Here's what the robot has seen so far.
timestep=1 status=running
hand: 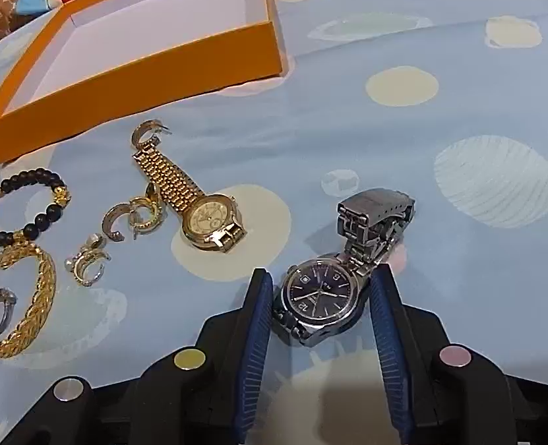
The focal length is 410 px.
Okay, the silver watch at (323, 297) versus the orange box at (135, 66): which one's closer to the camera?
silver watch
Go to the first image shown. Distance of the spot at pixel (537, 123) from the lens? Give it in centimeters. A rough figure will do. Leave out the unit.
15
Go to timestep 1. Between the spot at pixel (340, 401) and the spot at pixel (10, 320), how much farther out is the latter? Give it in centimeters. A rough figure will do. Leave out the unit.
5
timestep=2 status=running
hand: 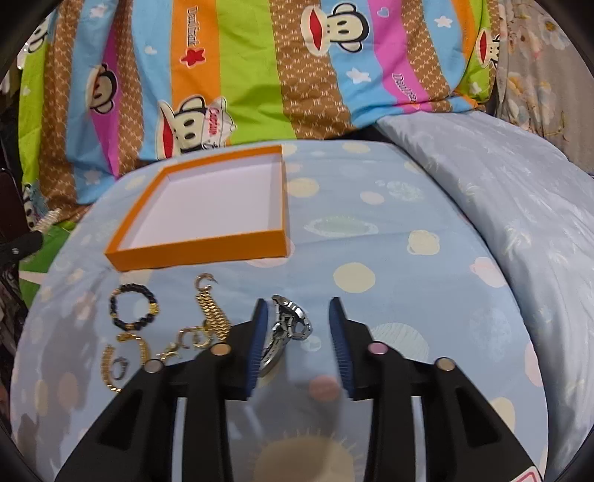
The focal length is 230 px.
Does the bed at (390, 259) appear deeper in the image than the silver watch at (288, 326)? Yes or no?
Yes
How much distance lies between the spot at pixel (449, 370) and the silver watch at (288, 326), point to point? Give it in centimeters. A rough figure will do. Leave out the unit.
9
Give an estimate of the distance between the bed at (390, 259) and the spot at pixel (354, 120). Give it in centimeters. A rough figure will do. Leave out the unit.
38
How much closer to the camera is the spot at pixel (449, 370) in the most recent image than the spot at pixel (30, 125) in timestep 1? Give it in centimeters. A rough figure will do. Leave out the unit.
15
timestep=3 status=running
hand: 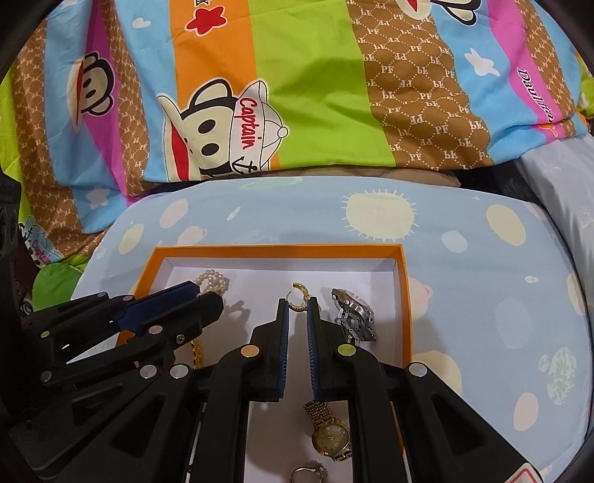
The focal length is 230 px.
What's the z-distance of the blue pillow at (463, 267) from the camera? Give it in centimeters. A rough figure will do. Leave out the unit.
14
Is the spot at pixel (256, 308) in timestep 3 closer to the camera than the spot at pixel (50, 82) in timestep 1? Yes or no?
Yes
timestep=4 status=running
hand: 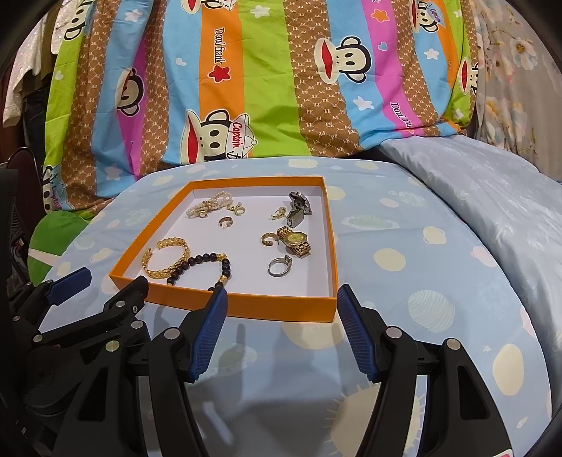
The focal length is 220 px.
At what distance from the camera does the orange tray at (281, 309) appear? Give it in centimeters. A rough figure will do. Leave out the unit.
15
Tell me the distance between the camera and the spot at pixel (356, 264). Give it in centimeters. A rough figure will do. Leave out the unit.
20
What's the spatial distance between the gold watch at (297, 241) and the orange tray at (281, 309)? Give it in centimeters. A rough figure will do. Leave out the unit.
8
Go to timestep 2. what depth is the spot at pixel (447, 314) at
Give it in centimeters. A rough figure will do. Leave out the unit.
15
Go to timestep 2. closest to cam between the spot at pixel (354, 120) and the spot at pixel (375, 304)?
spot at pixel (375, 304)
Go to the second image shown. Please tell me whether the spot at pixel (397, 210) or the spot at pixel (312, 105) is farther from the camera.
spot at pixel (312, 105)
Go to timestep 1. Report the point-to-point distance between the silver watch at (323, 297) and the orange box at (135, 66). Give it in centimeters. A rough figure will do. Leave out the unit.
16
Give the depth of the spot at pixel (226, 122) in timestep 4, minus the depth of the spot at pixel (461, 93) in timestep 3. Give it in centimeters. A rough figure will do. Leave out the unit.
33
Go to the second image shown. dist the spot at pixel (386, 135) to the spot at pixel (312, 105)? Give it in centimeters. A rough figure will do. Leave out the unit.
18
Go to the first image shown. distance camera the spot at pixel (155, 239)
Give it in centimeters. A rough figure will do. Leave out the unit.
16
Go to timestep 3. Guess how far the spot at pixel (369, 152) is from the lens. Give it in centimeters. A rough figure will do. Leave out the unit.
27
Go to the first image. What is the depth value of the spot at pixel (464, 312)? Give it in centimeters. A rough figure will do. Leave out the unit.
11
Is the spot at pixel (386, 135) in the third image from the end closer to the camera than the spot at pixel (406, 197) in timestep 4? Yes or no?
No
